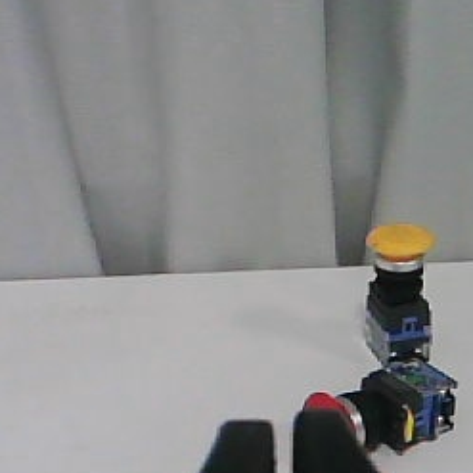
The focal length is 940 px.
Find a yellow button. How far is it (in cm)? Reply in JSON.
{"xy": [395, 240], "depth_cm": 53.1}
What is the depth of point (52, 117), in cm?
62.6
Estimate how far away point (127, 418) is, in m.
0.521
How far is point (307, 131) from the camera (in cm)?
63.4
